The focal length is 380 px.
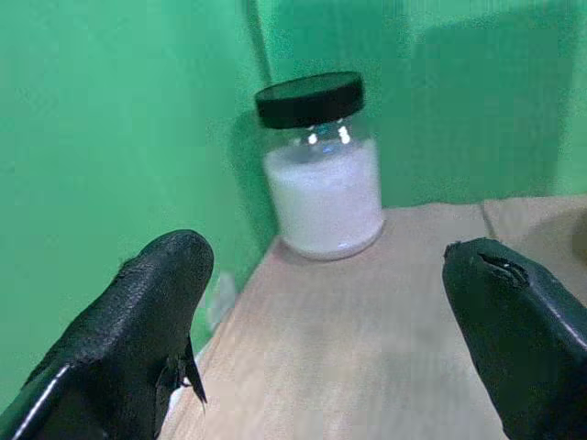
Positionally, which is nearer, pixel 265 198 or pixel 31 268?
pixel 31 268

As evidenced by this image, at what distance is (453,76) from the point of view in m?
0.332

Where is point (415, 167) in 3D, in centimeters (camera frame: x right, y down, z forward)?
(12.2, -5.3, 38.1)

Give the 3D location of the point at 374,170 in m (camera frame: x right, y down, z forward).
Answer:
(0.072, -0.045, 0.343)

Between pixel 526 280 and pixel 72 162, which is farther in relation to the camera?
pixel 72 162

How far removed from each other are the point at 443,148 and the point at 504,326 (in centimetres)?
32.1

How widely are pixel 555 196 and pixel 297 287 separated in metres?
0.266

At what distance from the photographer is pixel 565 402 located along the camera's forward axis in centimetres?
6.2

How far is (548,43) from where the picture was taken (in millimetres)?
304

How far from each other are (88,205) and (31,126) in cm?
4.7

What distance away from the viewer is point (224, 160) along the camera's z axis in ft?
1.024

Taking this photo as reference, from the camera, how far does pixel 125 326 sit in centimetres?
6.2

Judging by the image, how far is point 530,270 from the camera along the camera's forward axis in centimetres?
7.4

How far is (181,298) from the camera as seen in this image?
0.082m

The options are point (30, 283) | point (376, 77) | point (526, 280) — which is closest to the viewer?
point (526, 280)

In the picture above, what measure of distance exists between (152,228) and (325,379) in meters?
0.149

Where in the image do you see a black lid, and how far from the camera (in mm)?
(310,101), 277 mm

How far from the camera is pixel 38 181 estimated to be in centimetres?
18.2
